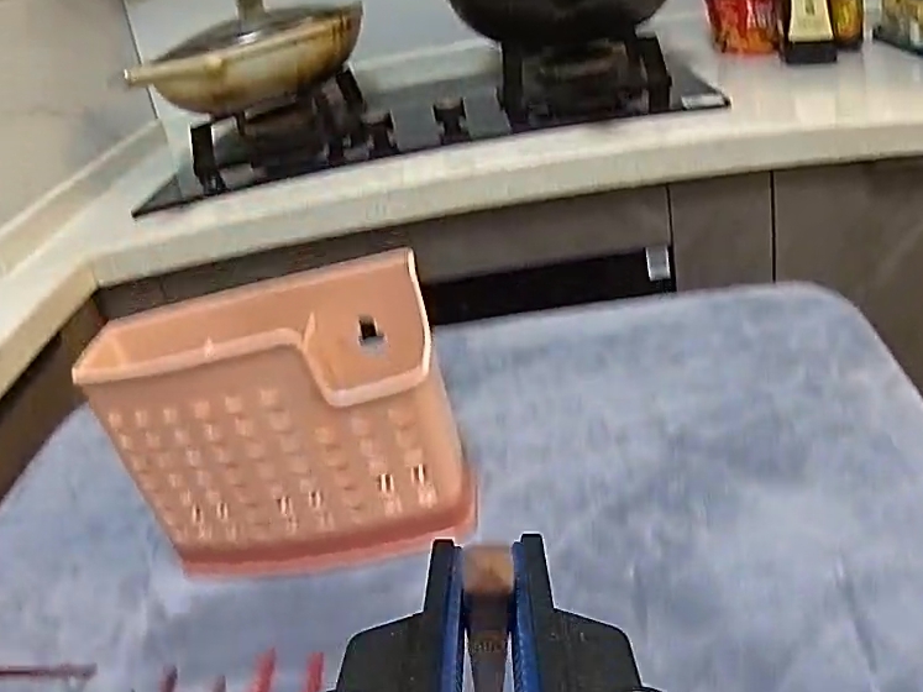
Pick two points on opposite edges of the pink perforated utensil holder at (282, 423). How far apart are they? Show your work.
Physical size ≈ 16.0 cm
Edge pixels: (238, 289), (308, 569)
Apparent size = √((308 - 238)² + (569 - 289)²) = 289 px
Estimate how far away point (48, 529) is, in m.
0.491
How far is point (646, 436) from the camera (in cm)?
45.4
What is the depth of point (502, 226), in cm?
81.1
